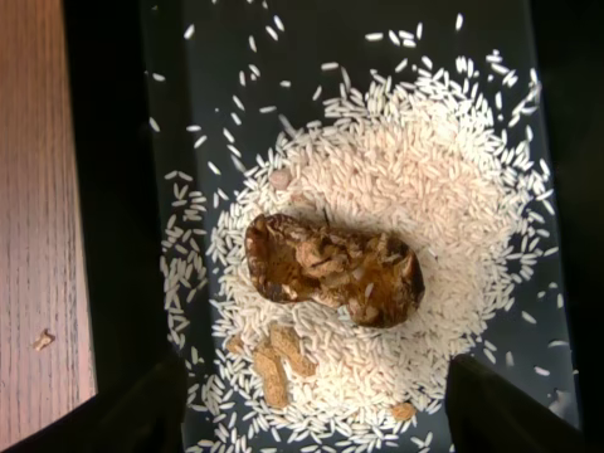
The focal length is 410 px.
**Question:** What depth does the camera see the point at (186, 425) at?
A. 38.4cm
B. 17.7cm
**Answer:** B

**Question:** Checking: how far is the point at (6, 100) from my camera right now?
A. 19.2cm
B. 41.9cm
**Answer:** A

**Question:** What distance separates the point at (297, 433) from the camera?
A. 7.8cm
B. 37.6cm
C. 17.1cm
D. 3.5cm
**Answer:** C

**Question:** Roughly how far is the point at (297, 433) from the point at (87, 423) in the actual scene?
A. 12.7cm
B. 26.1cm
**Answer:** A

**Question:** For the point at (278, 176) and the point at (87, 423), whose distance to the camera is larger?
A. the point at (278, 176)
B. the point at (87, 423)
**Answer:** A

